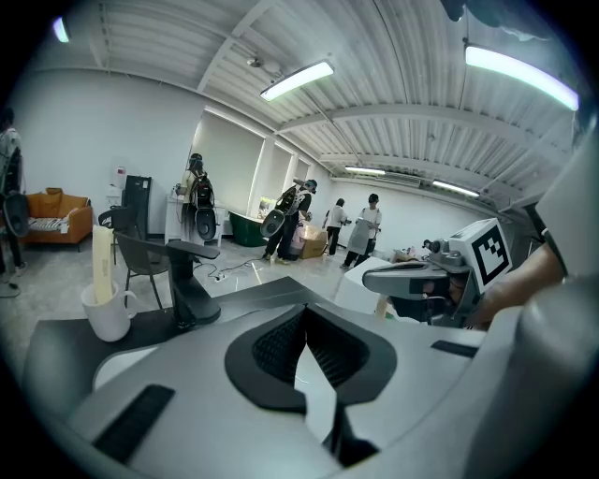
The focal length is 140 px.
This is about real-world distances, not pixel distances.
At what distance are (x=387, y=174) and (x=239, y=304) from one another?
477.2 cm

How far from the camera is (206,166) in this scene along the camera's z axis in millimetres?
2299

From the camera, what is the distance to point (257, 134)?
9.338 ft

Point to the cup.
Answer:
(108, 316)

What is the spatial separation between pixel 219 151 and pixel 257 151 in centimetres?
94.7

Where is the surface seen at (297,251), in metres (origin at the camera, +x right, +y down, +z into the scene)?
(-0.067, 0.322, 2.802)

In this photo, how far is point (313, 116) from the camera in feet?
7.308

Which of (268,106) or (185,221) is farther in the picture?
(268,106)

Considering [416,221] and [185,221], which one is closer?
[185,221]

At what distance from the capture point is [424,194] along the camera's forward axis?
10.586 feet

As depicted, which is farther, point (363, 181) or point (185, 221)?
point (363, 181)

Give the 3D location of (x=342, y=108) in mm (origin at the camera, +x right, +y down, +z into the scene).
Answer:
(698, -2142, 1851)

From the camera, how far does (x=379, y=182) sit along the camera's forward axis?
4047 millimetres

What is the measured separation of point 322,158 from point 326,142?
0.798m

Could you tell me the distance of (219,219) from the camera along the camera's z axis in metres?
2.383

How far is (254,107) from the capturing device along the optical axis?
2.204 metres

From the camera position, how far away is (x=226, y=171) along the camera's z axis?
8.693ft

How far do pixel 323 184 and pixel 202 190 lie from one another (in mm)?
4145
